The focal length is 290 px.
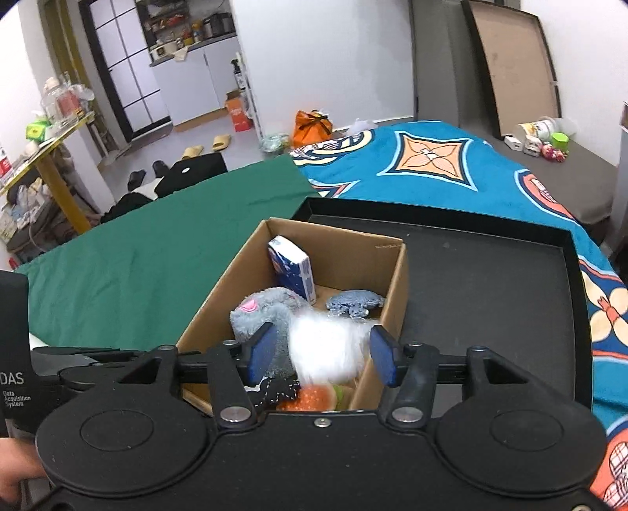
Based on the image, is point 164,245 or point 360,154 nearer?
point 164,245

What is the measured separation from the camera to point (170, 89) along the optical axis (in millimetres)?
2021

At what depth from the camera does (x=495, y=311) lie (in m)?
0.292

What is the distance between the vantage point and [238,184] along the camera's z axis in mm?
582

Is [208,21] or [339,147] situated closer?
[339,147]

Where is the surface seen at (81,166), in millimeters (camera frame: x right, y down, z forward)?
(-1423, -549, 1223)

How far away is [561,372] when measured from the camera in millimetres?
222

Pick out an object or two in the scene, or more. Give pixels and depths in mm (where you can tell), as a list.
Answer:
- patterned blanket (452, 172): 491 mm
- cloth (136, 251): 500 mm
- cardboard box (392, 282)
- carton (291, 269): 294 mm
- tray (491, 275): 325 mm
- plush toy (266, 309): 241 mm

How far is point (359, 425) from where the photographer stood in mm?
54

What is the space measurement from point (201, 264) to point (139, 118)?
3128 mm

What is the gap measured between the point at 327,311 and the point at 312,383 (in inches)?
4.10

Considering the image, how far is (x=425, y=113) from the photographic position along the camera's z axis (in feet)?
4.918

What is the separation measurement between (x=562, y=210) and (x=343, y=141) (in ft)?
1.575

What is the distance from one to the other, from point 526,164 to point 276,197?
1.874 ft

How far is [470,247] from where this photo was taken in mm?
360

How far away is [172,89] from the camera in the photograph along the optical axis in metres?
2.027

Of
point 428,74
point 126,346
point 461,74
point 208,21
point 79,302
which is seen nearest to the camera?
point 126,346

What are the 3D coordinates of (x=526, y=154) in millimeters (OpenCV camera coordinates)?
(510, -263, 569)
